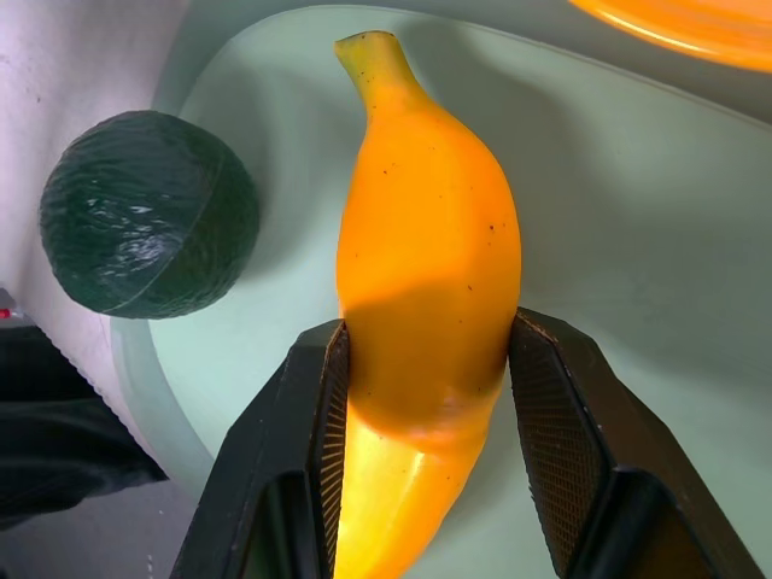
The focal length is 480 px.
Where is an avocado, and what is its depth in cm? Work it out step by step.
Position in the image: (151, 216)
Edges: (149, 111), (149, 317)
Size in pixels = 317 - 111 = 206 px
Physical size: about 5.4 cm
Distance from the camera = focal length * physical size / size in pixels = 480 * 5.4 / 206 = 12.6 cm
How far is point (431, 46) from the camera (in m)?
0.110
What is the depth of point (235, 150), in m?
0.147
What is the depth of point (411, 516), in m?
0.099
